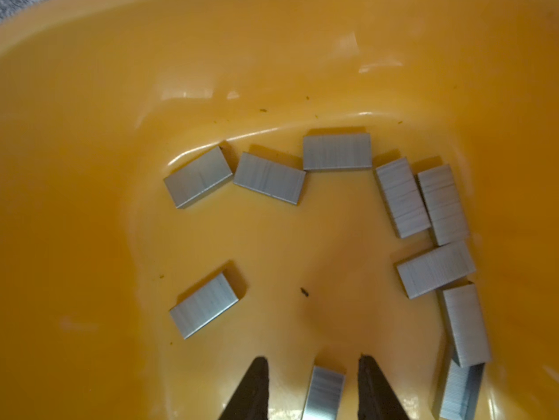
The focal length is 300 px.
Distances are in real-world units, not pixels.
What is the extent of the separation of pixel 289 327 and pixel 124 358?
2.41 inches

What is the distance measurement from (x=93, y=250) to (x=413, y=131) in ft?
0.405

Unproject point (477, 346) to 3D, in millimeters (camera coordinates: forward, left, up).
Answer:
(103, -73, -47)

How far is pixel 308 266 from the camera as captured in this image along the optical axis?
0.119 m

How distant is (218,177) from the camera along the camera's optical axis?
0.122 metres

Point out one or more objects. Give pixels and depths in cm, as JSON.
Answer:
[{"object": "yellow tray", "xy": [30, 166], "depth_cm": 9.0}]

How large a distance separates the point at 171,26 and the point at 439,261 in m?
0.108

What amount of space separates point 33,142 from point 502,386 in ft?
0.550

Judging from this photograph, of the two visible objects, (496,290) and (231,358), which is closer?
(496,290)

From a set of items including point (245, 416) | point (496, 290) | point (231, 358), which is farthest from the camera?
point (231, 358)

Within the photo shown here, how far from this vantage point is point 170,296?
129 millimetres

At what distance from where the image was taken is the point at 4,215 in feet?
0.290

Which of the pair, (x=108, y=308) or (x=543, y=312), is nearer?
(x=543, y=312)

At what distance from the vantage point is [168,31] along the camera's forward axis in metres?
0.073

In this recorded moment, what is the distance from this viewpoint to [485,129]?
0.295 feet

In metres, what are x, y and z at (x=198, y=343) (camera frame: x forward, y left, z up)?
(0.127, 0.032, -0.050)

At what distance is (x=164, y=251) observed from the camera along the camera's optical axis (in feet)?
0.426

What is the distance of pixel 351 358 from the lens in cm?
11.5
